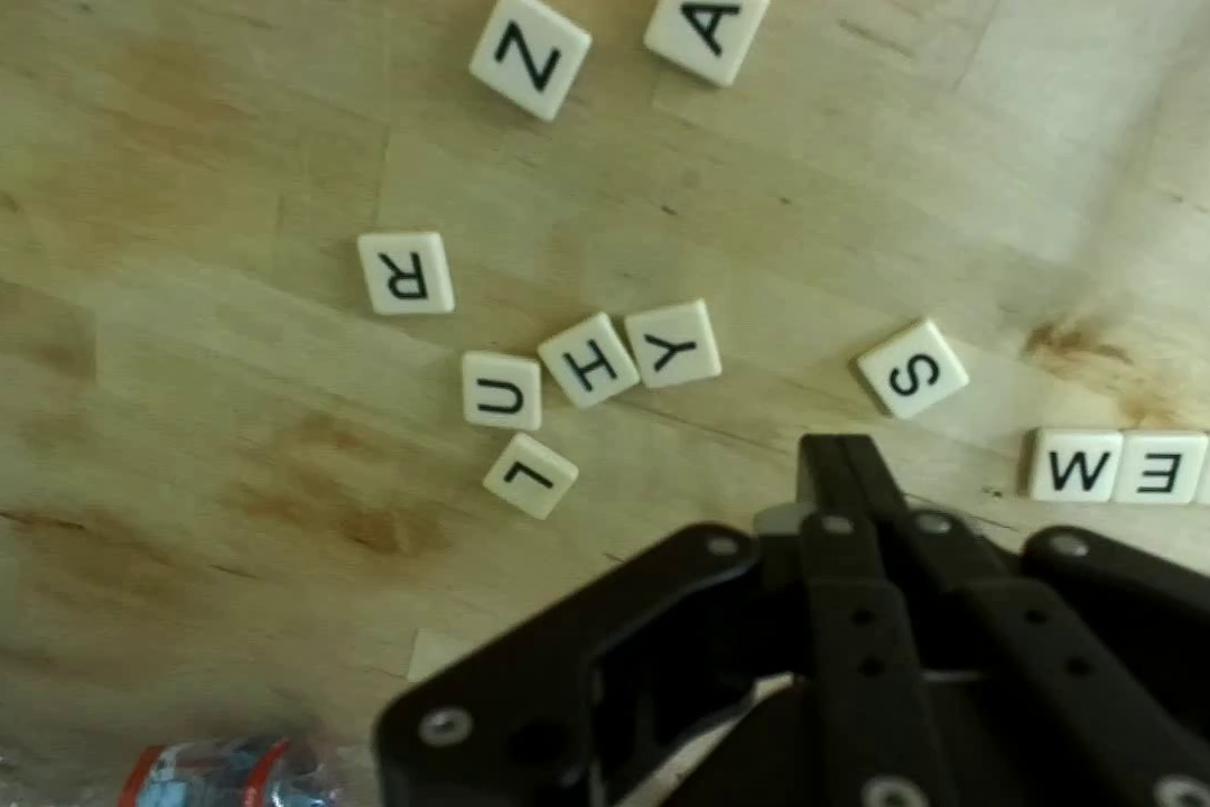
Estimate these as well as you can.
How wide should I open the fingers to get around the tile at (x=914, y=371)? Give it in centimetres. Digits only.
1.9
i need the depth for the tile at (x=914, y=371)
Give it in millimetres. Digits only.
191
